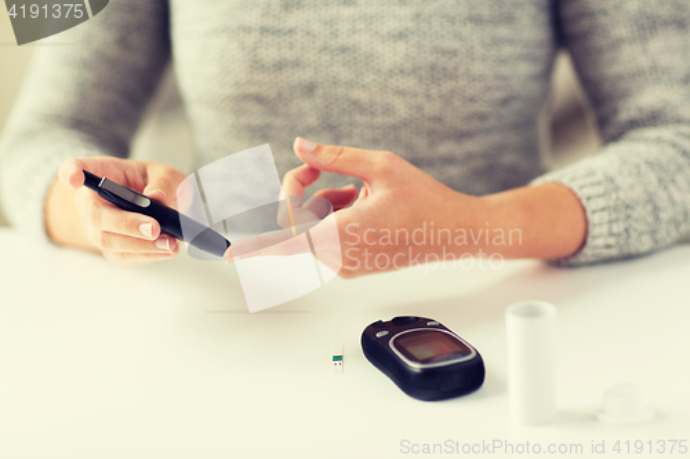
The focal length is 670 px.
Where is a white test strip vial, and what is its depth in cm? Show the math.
Location: (530, 361)
Endpoints: (529, 301), (531, 423)
Size in pixels = sqrt((531 - 529)^2 + (423 - 301)^2) = 122 px
Actual size ≈ 5.9 cm
Depth = focal length * actual size / size in pixels = 670 * 5.9 / 122 = 32.4 cm
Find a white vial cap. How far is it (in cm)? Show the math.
Location: (624, 405)
Endpoints: (603, 403), (653, 412)
Size in pixels = sqrt((653 - 603)^2 + (412 - 403)^2) = 51 px
Actual size ≈ 2.5 cm
Depth = focal length * actual size / size in pixels = 670 * 2.5 / 51 = 32.8 cm
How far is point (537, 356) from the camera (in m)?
0.322
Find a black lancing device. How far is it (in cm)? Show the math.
Location: (160, 215)
Endpoints: (84, 175), (227, 250)
Size in pixels = sqrt((227 - 84)^2 + (250 - 175)^2) = 161 px
Actual size ≈ 10.3 cm
Depth = focal length * actual size / size in pixels = 670 * 10.3 / 161 = 42.9 cm
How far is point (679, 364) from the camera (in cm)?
37.9
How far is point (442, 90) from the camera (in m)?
0.621
